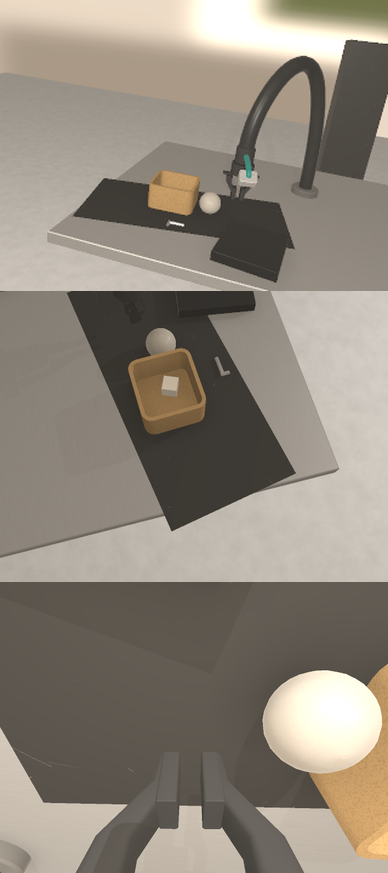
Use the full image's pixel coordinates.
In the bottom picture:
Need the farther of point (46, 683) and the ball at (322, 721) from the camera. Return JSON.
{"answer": "point (46, 683)"}
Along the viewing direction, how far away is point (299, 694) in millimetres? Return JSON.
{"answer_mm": 112}
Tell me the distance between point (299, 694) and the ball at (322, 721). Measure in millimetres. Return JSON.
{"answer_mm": 18}
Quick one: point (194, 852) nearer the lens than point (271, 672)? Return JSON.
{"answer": false}
